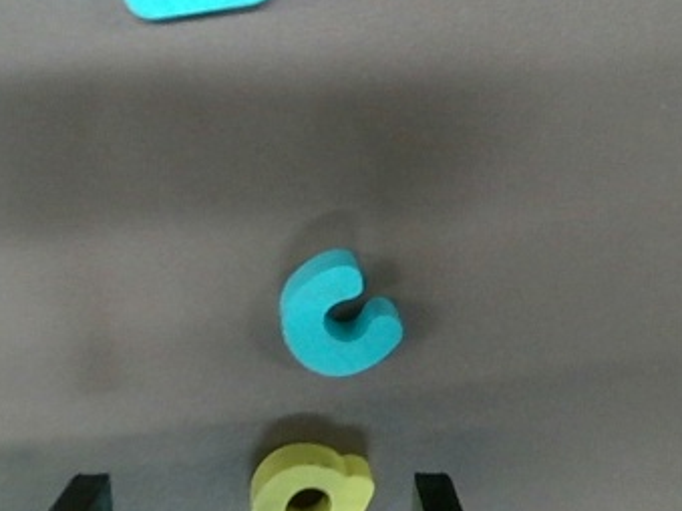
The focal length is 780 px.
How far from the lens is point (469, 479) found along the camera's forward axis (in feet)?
0.613

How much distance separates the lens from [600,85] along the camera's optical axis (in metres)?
0.153

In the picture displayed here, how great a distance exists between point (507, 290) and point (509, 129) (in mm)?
35

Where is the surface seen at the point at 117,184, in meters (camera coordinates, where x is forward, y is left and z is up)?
(0.146, 0.042, 0.014)

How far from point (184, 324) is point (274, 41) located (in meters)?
0.060

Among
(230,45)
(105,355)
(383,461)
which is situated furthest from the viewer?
(383,461)

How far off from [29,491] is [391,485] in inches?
3.19

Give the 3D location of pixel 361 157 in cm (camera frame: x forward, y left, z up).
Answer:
(15.1, -0.4, 1.9)

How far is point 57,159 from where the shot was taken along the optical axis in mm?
142

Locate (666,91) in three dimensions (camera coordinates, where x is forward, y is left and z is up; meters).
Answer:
(0.155, -0.065, 0.033)

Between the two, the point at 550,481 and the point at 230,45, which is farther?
the point at 550,481

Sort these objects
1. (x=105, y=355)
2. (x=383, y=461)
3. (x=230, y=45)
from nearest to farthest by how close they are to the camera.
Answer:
(x=230, y=45), (x=105, y=355), (x=383, y=461)

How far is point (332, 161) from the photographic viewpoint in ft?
0.493

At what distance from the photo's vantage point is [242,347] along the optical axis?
16.3 cm

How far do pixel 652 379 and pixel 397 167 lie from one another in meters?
0.082

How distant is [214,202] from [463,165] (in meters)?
0.050

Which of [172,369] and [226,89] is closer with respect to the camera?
[226,89]

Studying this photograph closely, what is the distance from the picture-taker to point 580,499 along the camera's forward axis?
195 millimetres

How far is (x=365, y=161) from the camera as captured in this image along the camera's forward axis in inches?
5.96

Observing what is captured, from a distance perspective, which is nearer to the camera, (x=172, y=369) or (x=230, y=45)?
(x=230, y=45)

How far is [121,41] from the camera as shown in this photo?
13.5 cm

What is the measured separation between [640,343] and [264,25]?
0.109 metres

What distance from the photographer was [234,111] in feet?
0.471
